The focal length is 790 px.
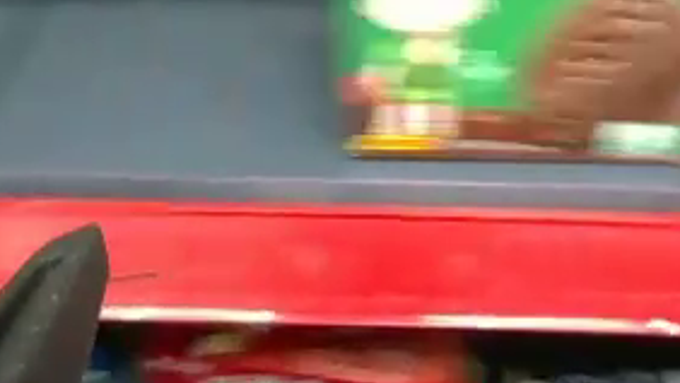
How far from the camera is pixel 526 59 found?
0.232 m

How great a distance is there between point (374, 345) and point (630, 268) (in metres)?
0.317

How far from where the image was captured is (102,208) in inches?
10.44

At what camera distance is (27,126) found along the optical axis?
28.9 cm

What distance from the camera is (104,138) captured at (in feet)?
0.922

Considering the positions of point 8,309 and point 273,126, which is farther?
point 273,126

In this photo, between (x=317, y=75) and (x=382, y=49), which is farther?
(x=317, y=75)

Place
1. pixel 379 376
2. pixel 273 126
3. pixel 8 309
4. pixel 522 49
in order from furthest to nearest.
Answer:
pixel 379 376 → pixel 273 126 → pixel 522 49 → pixel 8 309

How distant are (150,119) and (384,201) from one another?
0.093 m

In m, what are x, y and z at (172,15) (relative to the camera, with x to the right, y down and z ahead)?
(-0.071, -0.074, 0.346)

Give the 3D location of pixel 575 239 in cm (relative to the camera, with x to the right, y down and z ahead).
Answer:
(7.6, 1.6, 25.1)

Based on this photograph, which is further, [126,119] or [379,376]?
[379,376]

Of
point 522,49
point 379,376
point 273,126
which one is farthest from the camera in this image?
point 379,376

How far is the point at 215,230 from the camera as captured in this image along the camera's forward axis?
0.265 m

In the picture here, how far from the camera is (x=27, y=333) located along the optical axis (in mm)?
96

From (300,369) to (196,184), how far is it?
311 mm

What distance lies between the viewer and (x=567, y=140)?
0.812 ft

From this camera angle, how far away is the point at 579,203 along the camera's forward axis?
248 mm

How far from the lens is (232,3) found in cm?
35.2

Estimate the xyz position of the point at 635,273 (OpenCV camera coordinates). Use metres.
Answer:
(0.097, 0.027, 0.256)

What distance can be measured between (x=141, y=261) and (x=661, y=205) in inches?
6.83

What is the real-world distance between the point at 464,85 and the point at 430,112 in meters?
0.013

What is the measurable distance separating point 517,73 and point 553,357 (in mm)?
390
